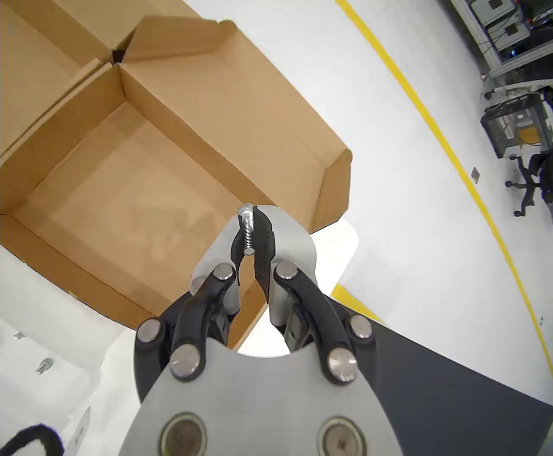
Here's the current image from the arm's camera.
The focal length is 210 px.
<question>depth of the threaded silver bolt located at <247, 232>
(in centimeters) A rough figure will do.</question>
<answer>Approx. 12 centimeters</answer>
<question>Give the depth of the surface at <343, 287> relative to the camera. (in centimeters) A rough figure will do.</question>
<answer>Approx. 128 centimeters</answer>
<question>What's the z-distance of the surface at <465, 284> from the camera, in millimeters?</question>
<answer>Approx. 1712 millimeters</answer>
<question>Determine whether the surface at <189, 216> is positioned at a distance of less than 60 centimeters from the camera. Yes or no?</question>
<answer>Yes</answer>
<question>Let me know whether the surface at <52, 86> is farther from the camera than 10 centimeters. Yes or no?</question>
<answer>Yes</answer>
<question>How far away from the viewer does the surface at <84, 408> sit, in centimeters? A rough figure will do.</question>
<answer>Approx. 25 centimeters</answer>
